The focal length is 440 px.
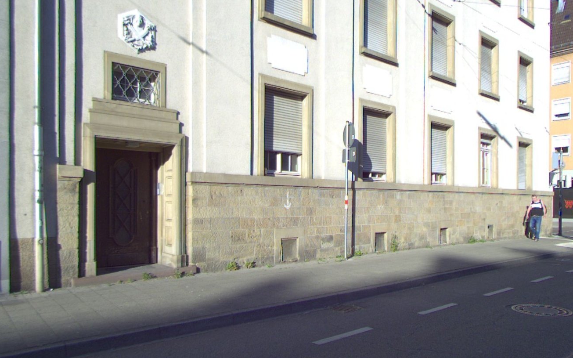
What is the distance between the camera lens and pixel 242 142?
9097 millimetres

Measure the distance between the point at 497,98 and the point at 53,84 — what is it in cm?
1504

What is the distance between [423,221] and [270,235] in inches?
227

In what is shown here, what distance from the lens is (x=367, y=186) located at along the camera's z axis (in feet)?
37.4

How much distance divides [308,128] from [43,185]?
225 inches

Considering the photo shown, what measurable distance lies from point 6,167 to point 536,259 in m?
12.0

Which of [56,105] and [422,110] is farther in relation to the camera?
[422,110]

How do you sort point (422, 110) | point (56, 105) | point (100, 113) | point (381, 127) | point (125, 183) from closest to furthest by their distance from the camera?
point (56, 105) < point (100, 113) < point (125, 183) < point (381, 127) < point (422, 110)

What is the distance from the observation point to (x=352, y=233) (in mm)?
11030

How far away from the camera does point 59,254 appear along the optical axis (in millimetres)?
6851

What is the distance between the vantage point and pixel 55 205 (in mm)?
6898

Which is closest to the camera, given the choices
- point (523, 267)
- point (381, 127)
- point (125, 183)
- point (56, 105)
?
point (56, 105)

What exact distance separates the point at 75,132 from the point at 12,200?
1.37 meters

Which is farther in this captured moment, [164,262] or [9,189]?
[164,262]

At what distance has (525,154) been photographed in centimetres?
1837

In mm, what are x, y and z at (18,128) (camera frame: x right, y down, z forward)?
(-3963, -710, 6604)

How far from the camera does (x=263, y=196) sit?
9.35 m

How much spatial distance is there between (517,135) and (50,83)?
1661 centimetres

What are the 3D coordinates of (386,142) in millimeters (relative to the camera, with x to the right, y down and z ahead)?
(2863, -1000, 12501)

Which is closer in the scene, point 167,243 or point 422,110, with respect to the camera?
point 167,243

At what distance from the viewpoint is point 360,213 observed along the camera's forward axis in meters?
11.2

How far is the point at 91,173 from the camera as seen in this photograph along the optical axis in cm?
726

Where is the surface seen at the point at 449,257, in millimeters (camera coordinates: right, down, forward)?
(4106, 1894, 10739)
